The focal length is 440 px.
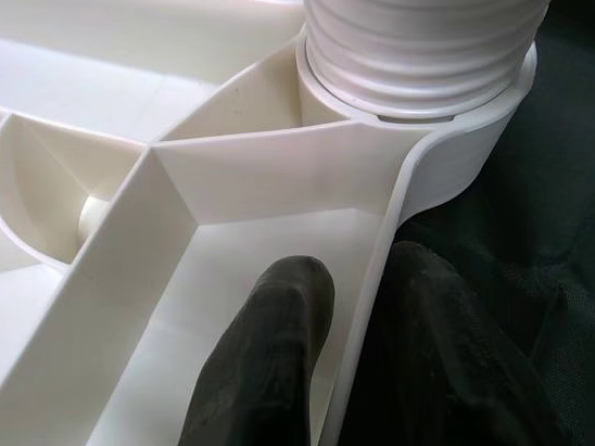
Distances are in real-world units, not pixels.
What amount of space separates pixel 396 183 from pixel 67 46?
0.531 ft

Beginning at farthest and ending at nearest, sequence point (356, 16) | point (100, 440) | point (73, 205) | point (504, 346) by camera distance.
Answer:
point (73, 205) > point (100, 440) > point (356, 16) > point (504, 346)

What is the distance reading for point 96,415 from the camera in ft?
0.363

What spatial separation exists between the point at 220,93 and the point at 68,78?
0.094 metres

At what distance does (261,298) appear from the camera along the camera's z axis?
0.072 m

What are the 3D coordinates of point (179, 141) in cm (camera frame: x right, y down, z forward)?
(-2.9, -2.0, 11.1)

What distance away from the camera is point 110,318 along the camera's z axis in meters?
0.111

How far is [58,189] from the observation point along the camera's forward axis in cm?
13.6

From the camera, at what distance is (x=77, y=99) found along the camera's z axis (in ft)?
0.589

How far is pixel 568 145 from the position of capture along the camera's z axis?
0.131m

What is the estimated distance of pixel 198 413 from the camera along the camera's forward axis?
0.060 meters

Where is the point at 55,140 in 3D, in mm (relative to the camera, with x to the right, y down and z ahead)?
(-69, -24, 130)

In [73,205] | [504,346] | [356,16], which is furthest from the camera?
[73,205]

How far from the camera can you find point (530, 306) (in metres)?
0.109

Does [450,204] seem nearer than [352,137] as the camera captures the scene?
No

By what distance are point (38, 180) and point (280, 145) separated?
0.078 m

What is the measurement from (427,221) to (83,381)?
98mm

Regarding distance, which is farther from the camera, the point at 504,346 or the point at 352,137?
the point at 352,137

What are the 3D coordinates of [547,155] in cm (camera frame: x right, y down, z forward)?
(7.5, -2.0, 13.1)

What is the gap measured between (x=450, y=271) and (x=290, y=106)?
0.077 meters

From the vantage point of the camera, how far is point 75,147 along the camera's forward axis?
129mm

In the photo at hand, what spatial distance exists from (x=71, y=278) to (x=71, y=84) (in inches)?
4.63

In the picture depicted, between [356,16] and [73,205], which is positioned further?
[73,205]
